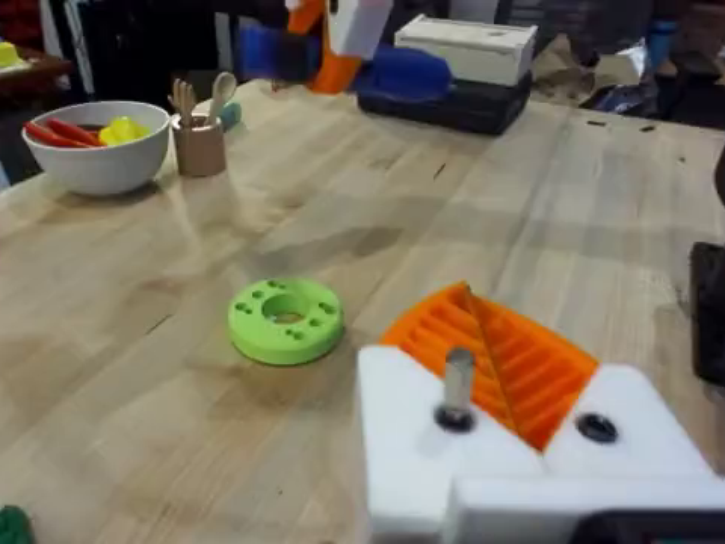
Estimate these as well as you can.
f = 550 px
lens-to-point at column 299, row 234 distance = 0.55 meters
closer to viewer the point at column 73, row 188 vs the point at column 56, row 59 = The point at column 73, row 188
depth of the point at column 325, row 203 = 0.61 meters
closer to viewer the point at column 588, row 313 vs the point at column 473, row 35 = The point at column 588, row 313
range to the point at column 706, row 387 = 0.41 meters
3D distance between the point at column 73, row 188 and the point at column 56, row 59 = 1.14 meters
